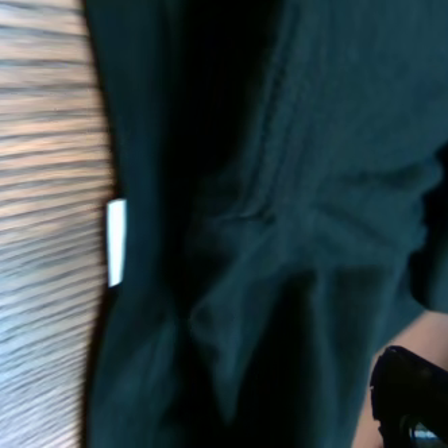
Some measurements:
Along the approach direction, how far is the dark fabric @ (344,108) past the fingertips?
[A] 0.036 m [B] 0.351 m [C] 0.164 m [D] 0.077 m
D

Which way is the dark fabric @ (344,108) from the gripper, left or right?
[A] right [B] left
A

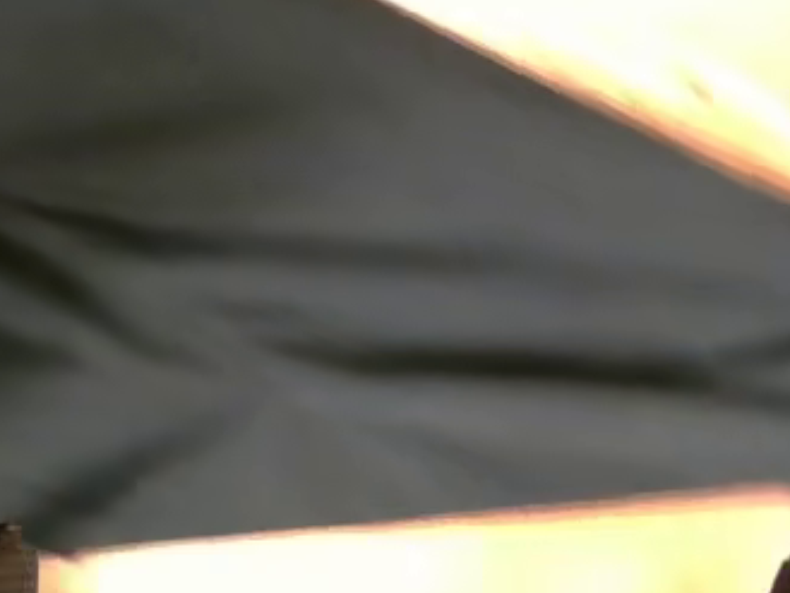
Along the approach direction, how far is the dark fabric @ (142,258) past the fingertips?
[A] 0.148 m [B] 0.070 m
A

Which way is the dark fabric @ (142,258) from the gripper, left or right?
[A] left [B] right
A

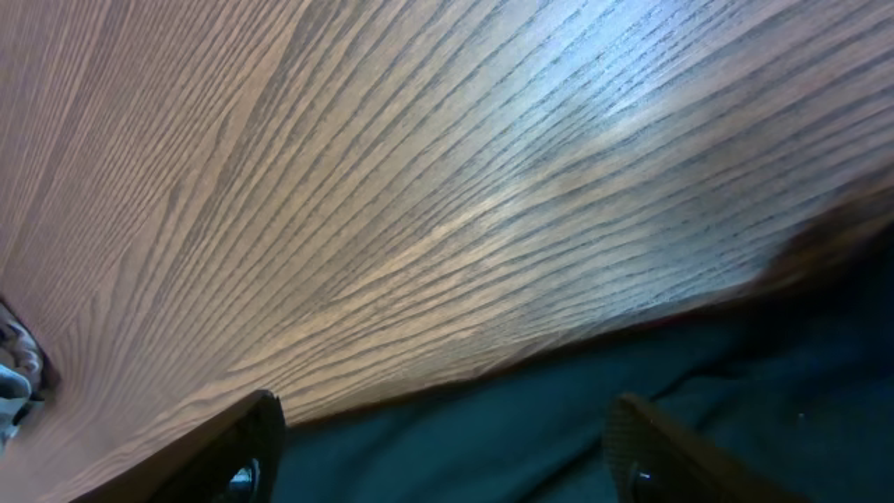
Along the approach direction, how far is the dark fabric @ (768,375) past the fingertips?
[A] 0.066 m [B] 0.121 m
A

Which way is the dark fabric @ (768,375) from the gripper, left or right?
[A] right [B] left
A

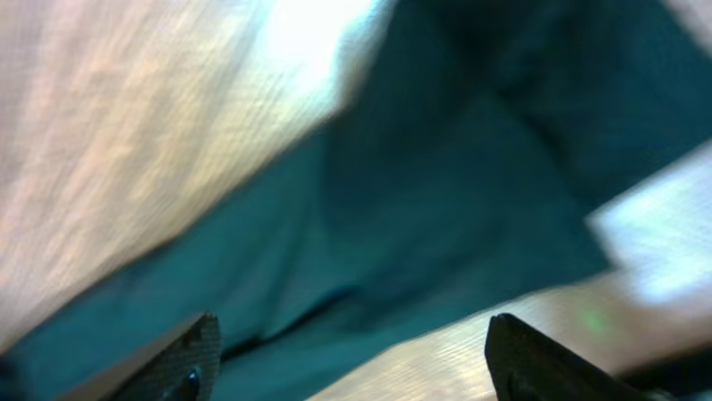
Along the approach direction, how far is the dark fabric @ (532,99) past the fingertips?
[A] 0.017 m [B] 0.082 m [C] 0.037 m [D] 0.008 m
B

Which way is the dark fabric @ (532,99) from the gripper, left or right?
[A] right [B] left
A

